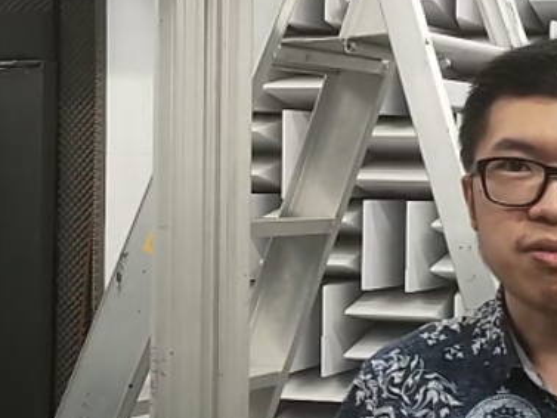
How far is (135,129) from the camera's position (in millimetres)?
2769

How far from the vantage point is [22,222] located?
9.10ft

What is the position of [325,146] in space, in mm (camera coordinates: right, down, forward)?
(75, -97, 1861)

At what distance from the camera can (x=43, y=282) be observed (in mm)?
2778

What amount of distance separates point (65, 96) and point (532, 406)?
189 centimetres

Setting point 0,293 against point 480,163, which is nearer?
point 480,163

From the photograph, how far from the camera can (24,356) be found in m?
2.79

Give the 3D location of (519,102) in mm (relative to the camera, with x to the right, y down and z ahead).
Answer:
(243, -107, 1188)

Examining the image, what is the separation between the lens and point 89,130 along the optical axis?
280 cm

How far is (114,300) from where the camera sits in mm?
1717

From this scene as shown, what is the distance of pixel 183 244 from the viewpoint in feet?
4.67

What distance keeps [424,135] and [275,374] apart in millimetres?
395

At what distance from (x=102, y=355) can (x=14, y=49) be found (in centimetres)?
126

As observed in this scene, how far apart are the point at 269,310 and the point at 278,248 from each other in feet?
0.32

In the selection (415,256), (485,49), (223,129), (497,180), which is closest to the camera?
(497,180)

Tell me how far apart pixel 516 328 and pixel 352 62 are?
70 centimetres

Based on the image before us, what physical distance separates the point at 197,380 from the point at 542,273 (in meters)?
0.49

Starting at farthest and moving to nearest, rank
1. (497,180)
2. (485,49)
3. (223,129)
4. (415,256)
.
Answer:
(415,256) > (485,49) > (223,129) > (497,180)

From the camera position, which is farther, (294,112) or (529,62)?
(294,112)

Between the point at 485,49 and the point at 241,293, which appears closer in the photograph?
the point at 241,293

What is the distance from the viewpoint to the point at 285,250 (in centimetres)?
181

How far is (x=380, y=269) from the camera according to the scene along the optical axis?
2528mm

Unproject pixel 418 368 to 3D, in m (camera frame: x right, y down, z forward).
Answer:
(0.14, 0.16, 1.19)
